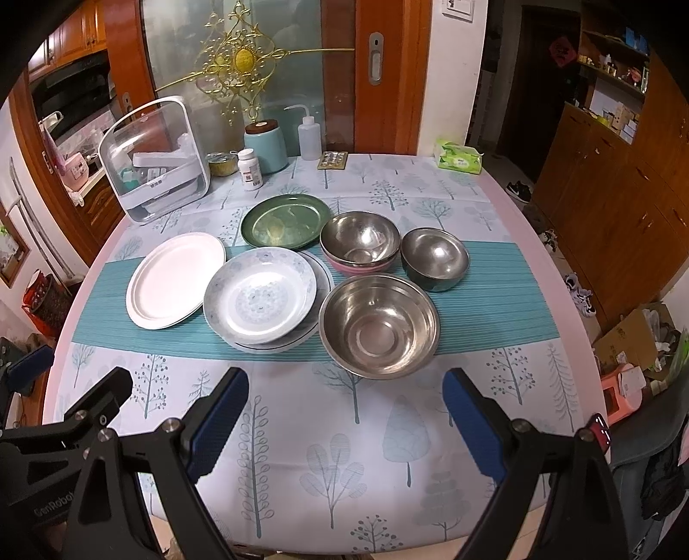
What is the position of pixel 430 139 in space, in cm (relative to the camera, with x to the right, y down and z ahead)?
(25.9, -47.7, 67.0)

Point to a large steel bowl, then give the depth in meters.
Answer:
(379, 325), 0.373 meters

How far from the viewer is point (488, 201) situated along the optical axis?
0.572 meters

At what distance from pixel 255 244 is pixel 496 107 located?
338.9 cm

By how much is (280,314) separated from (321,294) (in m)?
0.072

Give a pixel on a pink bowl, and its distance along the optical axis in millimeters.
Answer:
(359, 243), 420 millimeters

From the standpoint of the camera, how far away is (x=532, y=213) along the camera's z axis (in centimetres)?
171.0

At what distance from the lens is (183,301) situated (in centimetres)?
39.8

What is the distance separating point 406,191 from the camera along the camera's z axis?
58.0cm

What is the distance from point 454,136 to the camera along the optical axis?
0.654 meters

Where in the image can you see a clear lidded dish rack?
[155, 159]

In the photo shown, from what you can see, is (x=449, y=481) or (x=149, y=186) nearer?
(x=449, y=481)

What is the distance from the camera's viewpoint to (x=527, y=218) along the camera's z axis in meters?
1.710

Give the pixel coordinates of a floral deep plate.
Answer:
(260, 293)

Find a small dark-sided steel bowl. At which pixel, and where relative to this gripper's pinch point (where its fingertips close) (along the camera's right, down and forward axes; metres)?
[435,258], offset (0.144, -0.099, 0.277)

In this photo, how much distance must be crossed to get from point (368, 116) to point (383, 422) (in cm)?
75.1

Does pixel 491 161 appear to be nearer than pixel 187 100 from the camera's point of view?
No

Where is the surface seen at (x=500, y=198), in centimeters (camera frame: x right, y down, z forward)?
(42.0, -26.6, 58.9)

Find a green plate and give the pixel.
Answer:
(286,222)

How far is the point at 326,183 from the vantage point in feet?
1.968

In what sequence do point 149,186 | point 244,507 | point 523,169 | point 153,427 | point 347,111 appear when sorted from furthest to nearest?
1. point 523,169
2. point 347,111
3. point 149,186
4. point 153,427
5. point 244,507

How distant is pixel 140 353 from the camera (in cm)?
33.8

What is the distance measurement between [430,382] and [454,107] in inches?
29.16
